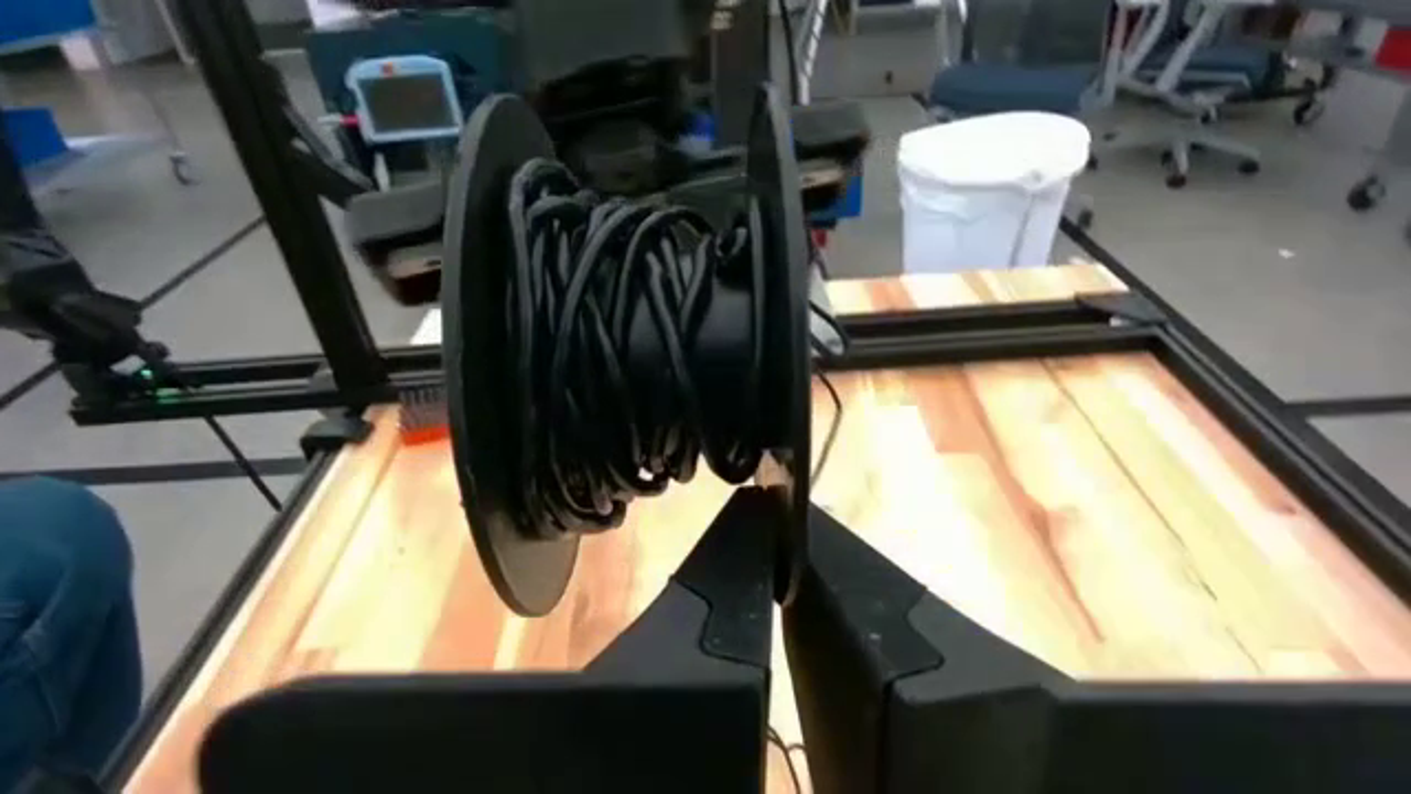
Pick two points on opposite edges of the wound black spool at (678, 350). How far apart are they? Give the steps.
True span ≈ 4.7 cm
Edge pixels: (447, 358), (806, 346)
Span in pixels = √((806 - 447)² + (358 - 346)²) = 359 px
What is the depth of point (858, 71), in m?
4.409
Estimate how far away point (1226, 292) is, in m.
2.188
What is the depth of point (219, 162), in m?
4.066
